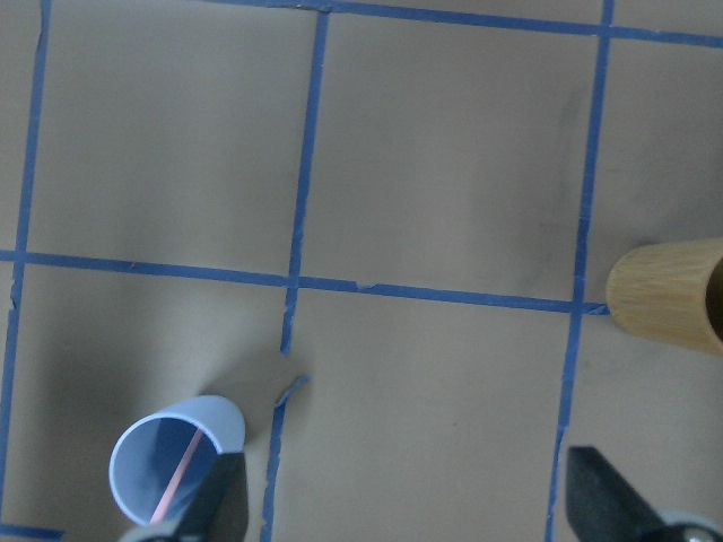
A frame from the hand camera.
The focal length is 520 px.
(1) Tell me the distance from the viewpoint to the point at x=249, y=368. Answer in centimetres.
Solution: 45.5 cm.
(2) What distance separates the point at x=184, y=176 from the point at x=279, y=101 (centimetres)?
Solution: 10.6 cm.
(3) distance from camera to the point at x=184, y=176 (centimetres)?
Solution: 45.5 cm.
